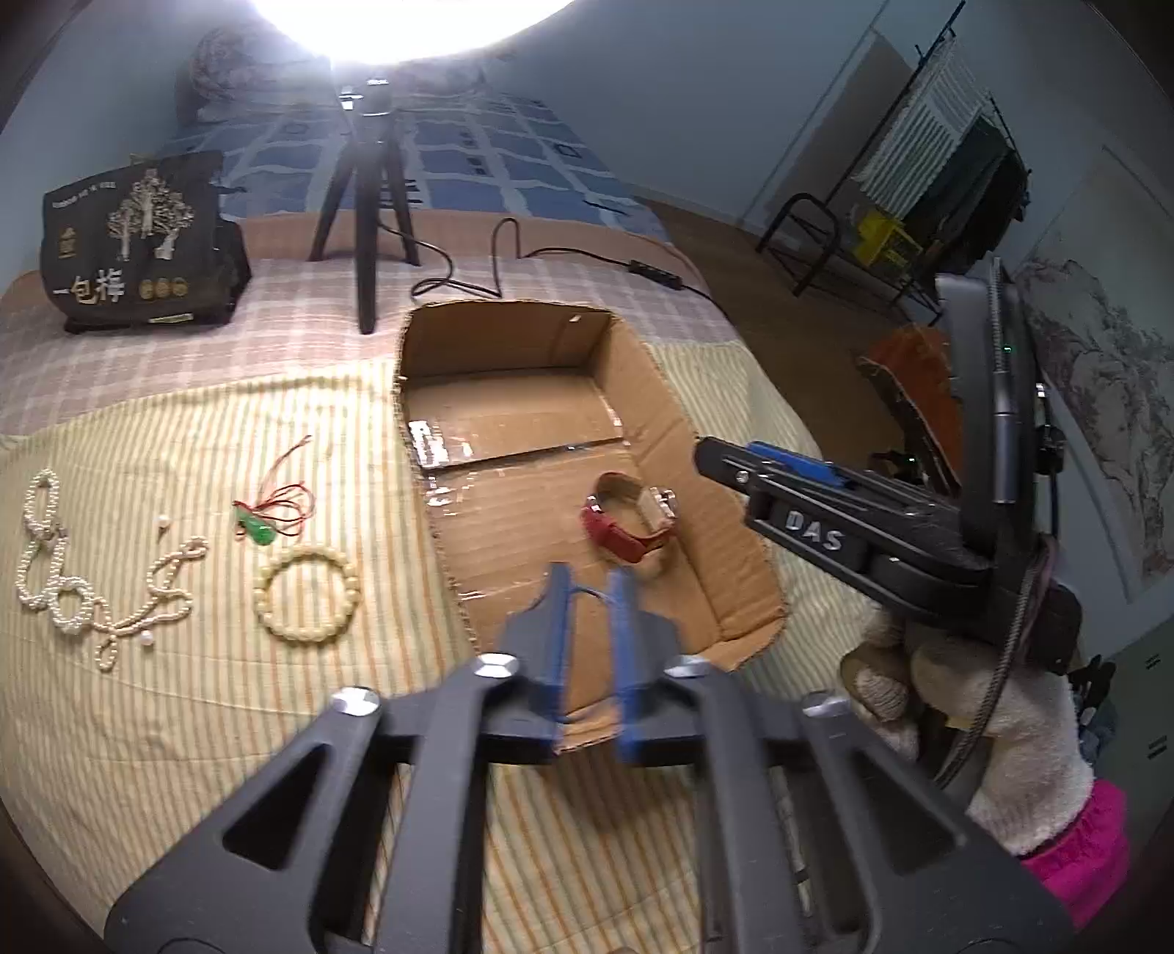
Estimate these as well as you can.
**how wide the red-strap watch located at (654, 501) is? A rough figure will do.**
6 cm.

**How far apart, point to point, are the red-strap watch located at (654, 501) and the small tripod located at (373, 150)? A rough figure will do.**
33 cm.

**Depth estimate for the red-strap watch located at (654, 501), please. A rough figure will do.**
29 cm.

